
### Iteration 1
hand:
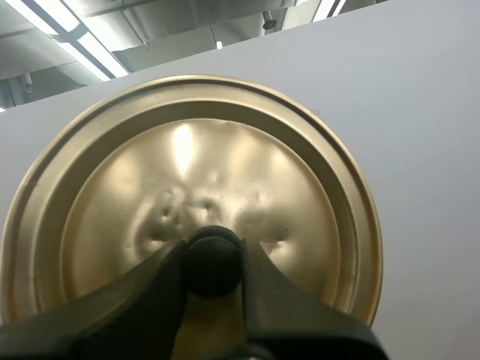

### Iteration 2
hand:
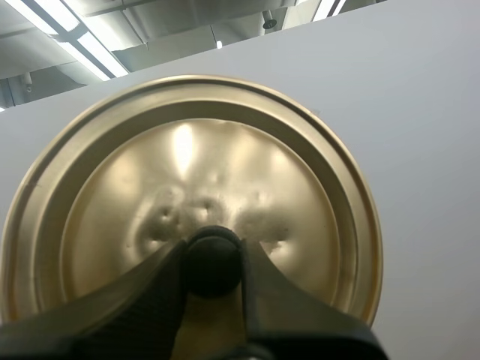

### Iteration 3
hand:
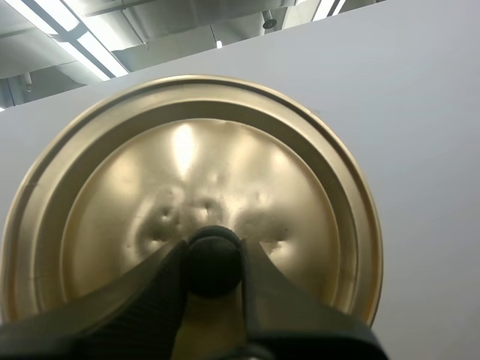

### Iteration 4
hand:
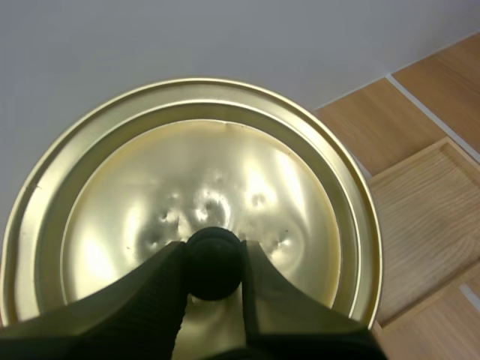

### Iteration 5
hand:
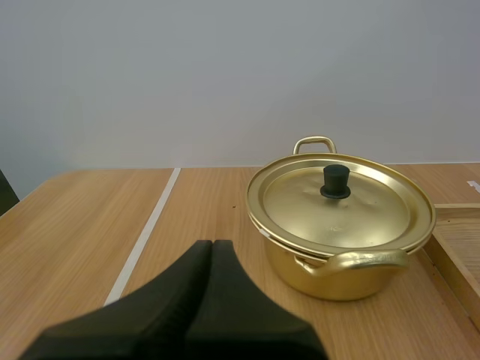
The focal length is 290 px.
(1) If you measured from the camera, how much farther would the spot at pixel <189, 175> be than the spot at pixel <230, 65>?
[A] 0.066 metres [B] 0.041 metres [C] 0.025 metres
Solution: [A] 0.066 metres
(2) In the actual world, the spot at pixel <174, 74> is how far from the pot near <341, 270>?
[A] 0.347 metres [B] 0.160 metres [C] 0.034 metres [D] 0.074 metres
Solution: [A] 0.347 metres
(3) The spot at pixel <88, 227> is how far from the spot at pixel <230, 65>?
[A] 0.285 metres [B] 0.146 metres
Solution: [A] 0.285 metres
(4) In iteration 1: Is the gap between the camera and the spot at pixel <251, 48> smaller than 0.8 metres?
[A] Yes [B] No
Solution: [A] Yes
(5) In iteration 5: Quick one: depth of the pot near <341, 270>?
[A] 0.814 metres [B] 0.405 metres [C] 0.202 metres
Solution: [C] 0.202 metres
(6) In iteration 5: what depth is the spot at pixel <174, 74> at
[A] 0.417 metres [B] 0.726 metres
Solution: [A] 0.417 metres
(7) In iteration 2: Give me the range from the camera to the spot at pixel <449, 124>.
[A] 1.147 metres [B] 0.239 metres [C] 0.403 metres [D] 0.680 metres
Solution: [C] 0.403 metres
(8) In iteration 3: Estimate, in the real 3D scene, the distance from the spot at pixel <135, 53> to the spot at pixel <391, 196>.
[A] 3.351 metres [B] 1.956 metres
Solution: [A] 3.351 metres
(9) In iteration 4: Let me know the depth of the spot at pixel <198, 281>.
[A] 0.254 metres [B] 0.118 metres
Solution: [B] 0.118 metres
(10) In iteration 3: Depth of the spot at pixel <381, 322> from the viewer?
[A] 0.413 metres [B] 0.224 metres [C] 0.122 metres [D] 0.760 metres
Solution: [A] 0.413 metres
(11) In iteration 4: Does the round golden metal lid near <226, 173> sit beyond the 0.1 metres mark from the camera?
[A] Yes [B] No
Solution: [A] Yes
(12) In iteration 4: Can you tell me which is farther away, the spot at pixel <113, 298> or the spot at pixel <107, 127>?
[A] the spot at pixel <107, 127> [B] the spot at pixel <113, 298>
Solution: [A] the spot at pixel <107, 127>
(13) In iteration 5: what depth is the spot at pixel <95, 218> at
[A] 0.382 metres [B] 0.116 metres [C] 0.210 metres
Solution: [A] 0.382 metres
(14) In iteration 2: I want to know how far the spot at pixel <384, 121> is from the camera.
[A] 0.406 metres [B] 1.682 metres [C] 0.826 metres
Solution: [A] 0.406 metres
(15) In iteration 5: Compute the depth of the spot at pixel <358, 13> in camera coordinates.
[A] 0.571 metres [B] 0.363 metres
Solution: [B] 0.363 metres
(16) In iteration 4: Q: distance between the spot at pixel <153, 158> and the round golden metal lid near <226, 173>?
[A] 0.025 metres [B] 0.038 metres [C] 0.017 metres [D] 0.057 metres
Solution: [B] 0.038 metres
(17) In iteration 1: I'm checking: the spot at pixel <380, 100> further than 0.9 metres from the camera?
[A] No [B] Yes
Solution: [A] No
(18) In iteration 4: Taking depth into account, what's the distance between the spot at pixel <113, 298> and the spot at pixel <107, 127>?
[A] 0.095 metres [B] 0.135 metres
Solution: [A] 0.095 metres
